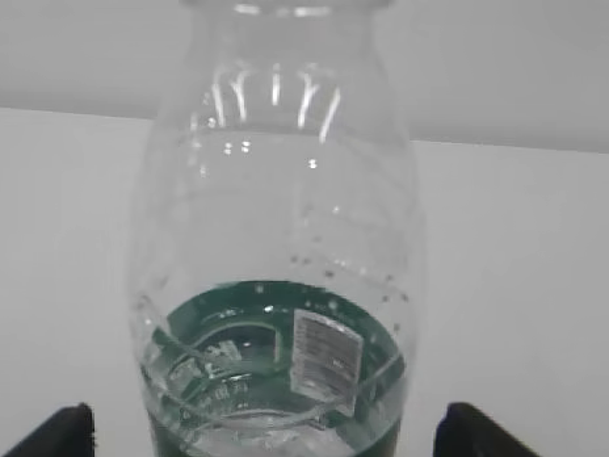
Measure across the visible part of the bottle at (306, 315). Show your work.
Actual span ≈ 12.1 cm
Opposite edges: (130, 315), (416, 315)
Span in pixels = 416 - 130 = 286 px
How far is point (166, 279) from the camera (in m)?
0.292
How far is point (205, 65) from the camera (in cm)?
42.0
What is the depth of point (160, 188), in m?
0.359
